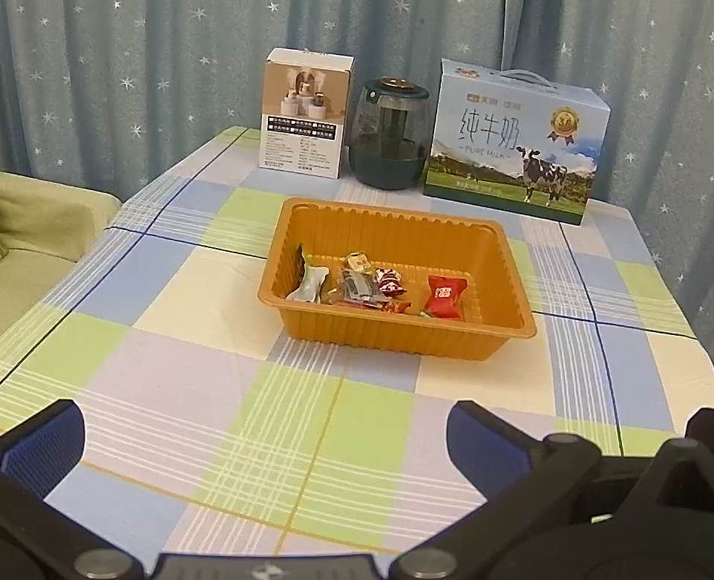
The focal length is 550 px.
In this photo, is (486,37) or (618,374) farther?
(486,37)

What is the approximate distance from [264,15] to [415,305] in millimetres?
669

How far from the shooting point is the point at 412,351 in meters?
0.56

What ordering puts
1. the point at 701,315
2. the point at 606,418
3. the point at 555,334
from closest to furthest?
the point at 606,418, the point at 555,334, the point at 701,315

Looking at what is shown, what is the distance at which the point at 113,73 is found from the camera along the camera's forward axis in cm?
104.8

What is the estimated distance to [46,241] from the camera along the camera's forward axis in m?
1.16

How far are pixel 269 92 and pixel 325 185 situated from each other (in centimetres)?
17.1

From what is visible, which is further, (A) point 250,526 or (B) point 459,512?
(B) point 459,512

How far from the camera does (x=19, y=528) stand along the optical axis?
0.196ft

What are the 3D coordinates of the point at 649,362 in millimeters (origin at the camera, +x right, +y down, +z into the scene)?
(357, 87, 600)

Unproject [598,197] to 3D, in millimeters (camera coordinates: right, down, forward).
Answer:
(487, -176, 1022)

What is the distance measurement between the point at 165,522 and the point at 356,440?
0.17 metres

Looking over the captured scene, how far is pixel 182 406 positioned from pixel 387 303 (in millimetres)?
243

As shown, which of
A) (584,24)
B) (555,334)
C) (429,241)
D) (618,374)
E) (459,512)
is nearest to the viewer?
(459,512)

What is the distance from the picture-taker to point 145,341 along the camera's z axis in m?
0.52

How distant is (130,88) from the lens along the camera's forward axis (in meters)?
1.06

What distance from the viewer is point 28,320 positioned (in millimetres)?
513

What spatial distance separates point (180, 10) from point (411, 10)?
458 mm

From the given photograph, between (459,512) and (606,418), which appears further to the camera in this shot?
(606,418)

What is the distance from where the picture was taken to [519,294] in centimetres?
56.5

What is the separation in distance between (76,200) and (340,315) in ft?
2.85

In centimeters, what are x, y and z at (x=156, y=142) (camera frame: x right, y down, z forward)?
(-44.0, -33.0, 114.3)

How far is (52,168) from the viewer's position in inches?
48.09
